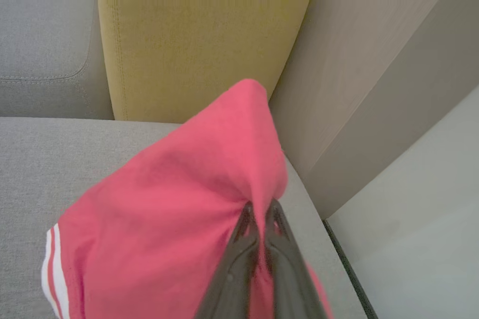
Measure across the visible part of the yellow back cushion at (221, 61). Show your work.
True size ≈ 30.5 cm
Endpoints: (104, 61), (286, 61)
Size in pixels = 286 - 104 = 182 px
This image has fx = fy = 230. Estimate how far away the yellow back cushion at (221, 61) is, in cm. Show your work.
Distance from the camera = focal length × true size / size in pixels = 230 × 30.5 / 182 = 38.5 cm
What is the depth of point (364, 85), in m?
0.327
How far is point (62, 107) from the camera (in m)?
0.405
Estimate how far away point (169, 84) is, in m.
0.382
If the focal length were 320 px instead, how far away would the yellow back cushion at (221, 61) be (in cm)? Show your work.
Distance from the camera = focal length × true size / size in pixels = 320 × 30.5 / 182 = 53.6 cm
